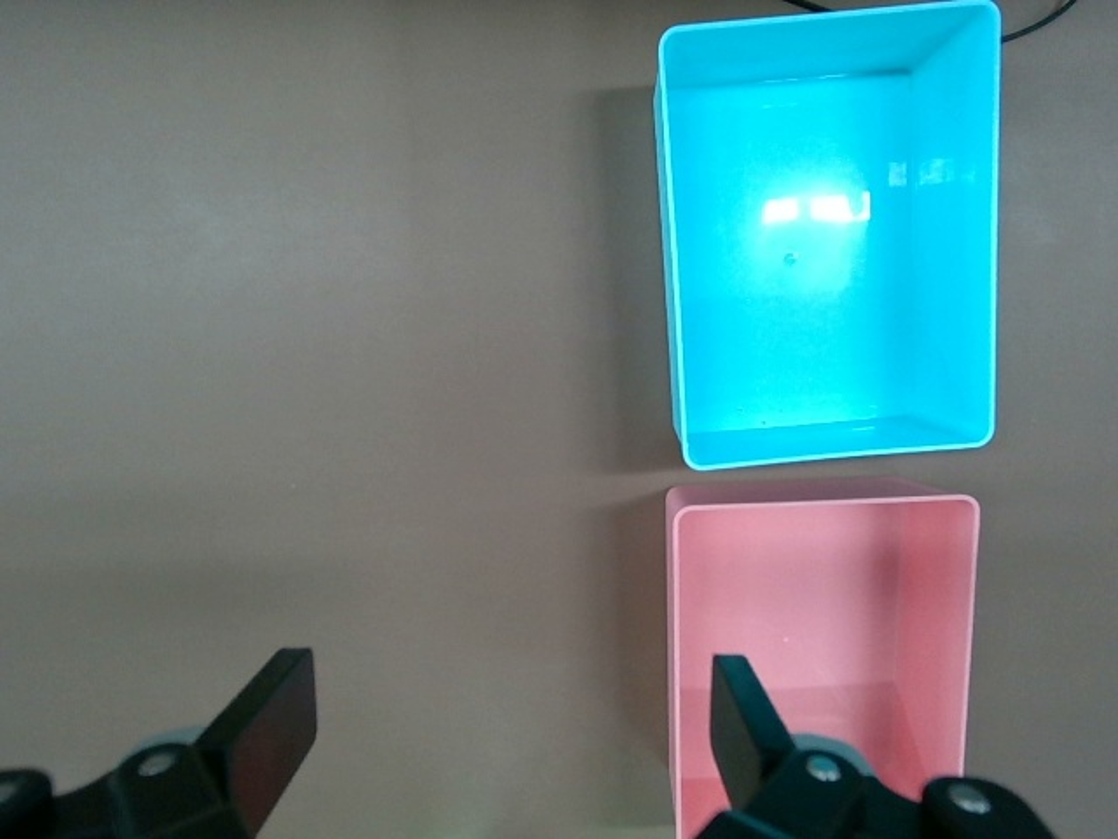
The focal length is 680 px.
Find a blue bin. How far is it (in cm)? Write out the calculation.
Pixel: (673, 245)
Endpoints: (663, 247), (998, 224)
Size in the image = sqrt((998 - 663)**2 + (247 - 224)**2) = 336 px
Actual size ~ 24.7 cm
Depth = focal length * actual size / size in the image = 680 * 24.7 / 336 = 50.0 cm
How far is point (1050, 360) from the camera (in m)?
0.605
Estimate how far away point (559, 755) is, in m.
0.664
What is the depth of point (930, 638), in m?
0.599
